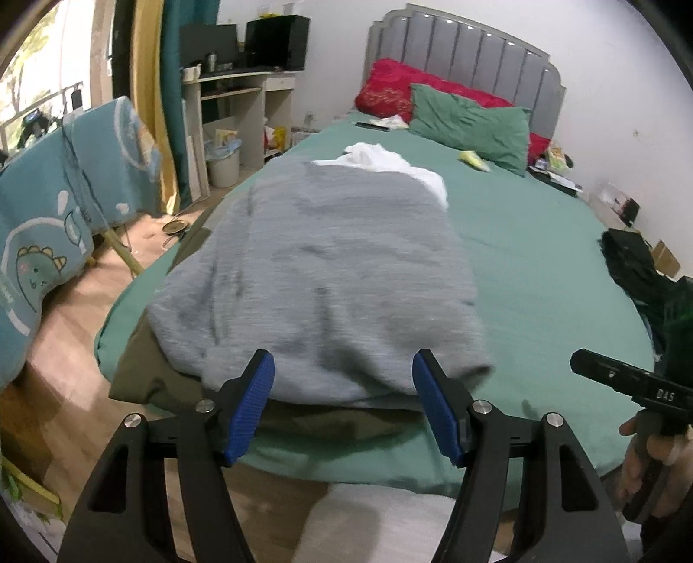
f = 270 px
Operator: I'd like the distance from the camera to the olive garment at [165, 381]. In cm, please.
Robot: Roughly 16.7 cm from the viewpoint.
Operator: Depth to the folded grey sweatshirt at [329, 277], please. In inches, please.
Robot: Maybe 7.3 in.
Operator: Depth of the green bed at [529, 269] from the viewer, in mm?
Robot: I'd say 417 mm.
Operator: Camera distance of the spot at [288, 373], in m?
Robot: That's 0.152 m.
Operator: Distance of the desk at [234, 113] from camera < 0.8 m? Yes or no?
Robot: no
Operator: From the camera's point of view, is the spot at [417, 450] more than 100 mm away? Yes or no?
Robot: yes
